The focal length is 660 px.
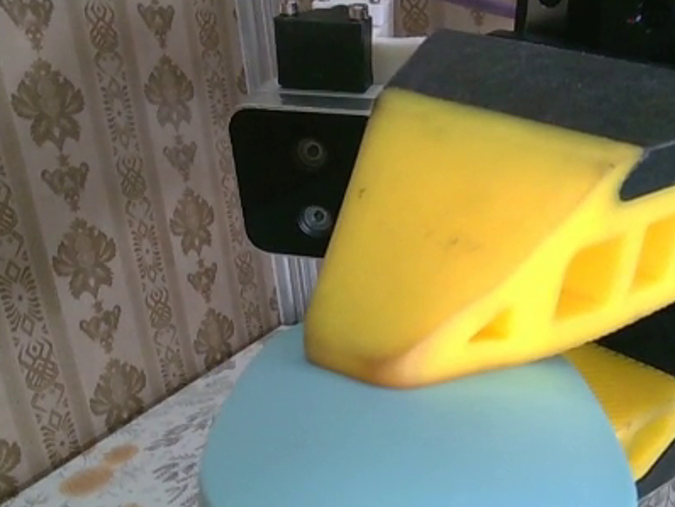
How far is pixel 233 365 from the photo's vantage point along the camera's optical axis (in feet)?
2.45

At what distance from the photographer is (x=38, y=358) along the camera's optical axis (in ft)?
1.90

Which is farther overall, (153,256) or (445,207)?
(153,256)

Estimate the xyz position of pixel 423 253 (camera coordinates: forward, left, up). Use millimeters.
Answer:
(70, -9, 0)

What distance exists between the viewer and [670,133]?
67mm

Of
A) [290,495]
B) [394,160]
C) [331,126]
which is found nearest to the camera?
[290,495]

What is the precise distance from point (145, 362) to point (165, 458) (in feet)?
0.45

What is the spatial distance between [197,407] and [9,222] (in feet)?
0.78

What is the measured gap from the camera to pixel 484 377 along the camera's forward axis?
0.233ft

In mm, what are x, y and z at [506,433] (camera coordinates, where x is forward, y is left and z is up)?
(61, -16, -17)

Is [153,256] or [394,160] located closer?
[394,160]

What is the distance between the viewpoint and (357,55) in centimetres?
15.7

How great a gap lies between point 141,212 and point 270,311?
24.3 centimetres

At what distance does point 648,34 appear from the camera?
4.36 inches

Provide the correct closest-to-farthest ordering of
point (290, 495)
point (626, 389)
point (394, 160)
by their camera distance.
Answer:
point (290, 495) < point (394, 160) < point (626, 389)

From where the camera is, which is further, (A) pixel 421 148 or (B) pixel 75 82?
(B) pixel 75 82

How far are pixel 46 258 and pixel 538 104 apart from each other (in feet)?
1.90

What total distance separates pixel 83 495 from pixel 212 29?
0.49 metres

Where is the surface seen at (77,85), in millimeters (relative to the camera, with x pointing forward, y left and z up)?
(610, 226, 146)

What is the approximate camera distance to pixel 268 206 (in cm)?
17.0

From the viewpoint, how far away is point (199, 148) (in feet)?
2.44

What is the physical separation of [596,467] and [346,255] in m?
0.03

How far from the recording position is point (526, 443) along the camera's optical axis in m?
0.06
